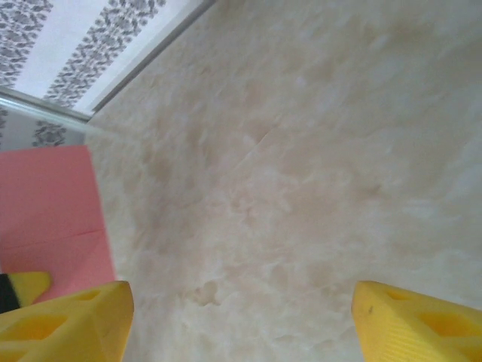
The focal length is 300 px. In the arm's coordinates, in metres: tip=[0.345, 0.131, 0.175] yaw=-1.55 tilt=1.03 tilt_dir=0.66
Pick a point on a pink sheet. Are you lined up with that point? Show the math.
Pink sheet: pixel (53, 229)
Going straight down, the gripper lands at: (408, 285)
Offset right in the image ~ -0.283 m
Offset up in the image ~ 0.053 m
Image right, in the arm's axes = (cos(yaw), sin(yaw)) = (cos(-1.55), sin(-1.55)) = (0.021, -1.000)
Image up, in the arm's axes = (-sin(yaw), cos(yaw)) = (1.000, 0.021)
Move = offset right * image right + offset up * image up = -0.283 * (0.021, -1.000) + 0.053 * (1.000, 0.021) = (0.047, 0.284) m
New position = tip + move = (0.345, 0.131) + (0.047, 0.284) = (0.392, 0.415) m
Distance to move = sqrt(0.047**2 + 0.284**2) = 0.288 m
Lined up (within 0.02 m)? 0.288 >= 0.02, so no
